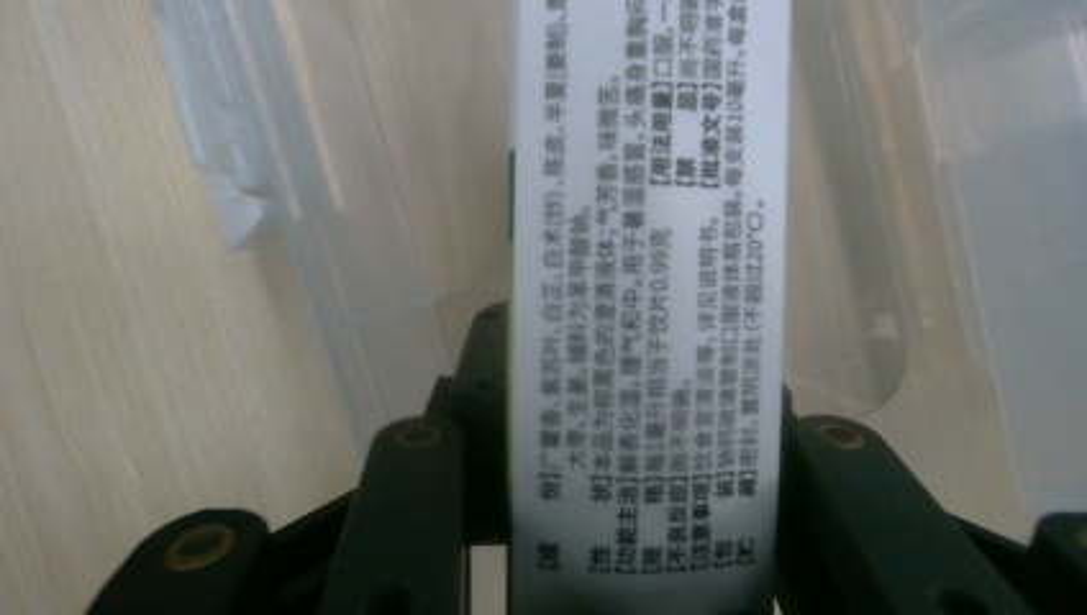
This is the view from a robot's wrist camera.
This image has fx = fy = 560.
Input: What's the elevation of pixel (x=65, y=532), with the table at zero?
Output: 0 millimetres
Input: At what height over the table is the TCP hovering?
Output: 101 millimetres
